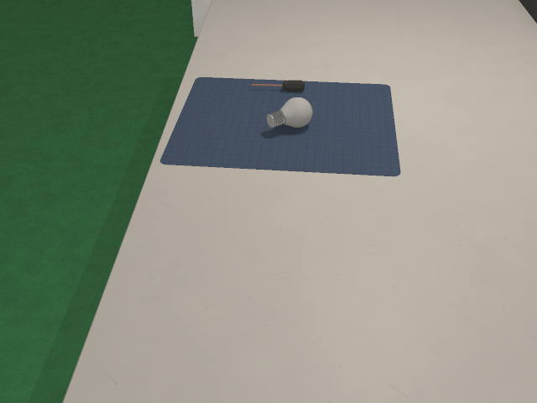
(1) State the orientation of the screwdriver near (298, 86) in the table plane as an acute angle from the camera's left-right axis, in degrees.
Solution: 4 deg
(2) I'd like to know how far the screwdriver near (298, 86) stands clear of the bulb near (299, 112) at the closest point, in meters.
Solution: 0.102 m
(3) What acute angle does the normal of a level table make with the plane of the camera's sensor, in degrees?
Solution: 37 deg
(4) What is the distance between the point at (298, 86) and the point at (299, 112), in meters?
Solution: 0.157 m
